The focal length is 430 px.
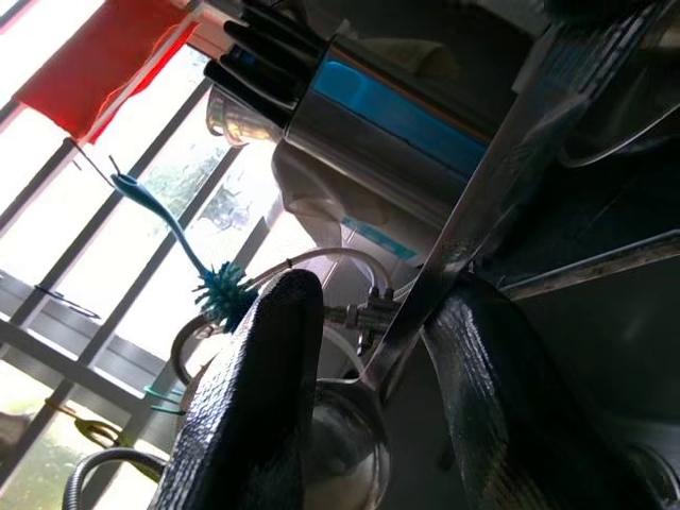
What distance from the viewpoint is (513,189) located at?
7.3 cm

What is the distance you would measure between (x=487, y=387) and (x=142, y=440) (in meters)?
0.61

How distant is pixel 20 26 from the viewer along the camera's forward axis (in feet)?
2.38

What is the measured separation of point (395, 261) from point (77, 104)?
548 mm

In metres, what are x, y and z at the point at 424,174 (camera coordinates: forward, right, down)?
(0.385, 0.074, -0.074)

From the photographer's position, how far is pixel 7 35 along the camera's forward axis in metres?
0.72

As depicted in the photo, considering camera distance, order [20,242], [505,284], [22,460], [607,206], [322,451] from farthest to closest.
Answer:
[20,242] → [22,460] → [505,284] → [607,206] → [322,451]

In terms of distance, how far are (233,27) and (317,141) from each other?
0.477 feet

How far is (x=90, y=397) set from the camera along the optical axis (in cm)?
56.4

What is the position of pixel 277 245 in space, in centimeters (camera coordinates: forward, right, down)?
(66.0, -10.0, -1.7)

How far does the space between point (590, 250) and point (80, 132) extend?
70.3 centimetres

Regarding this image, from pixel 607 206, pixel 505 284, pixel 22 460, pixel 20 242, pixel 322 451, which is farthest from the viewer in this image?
pixel 20 242

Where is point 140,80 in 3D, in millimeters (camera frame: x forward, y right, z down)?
(703, -334, -294)

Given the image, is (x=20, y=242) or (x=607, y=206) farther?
(x=20, y=242)

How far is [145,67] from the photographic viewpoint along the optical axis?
0.70 m

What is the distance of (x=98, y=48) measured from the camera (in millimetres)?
685

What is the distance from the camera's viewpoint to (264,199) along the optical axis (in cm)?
66.9

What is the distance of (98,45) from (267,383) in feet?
2.68

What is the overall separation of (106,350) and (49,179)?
0.918ft

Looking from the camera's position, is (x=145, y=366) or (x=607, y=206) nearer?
(x=607, y=206)

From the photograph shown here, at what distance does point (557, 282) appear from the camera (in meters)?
0.29

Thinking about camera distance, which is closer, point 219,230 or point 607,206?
point 607,206

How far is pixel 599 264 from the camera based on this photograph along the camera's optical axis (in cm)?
24.8
